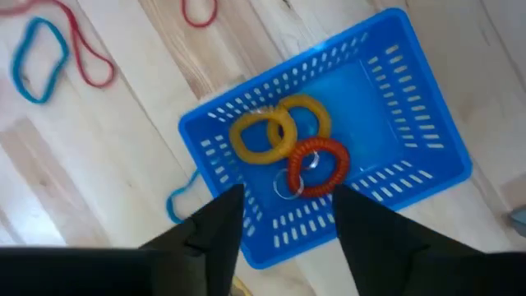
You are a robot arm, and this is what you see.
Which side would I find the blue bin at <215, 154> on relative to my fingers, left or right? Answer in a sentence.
Pretty sure it's left.
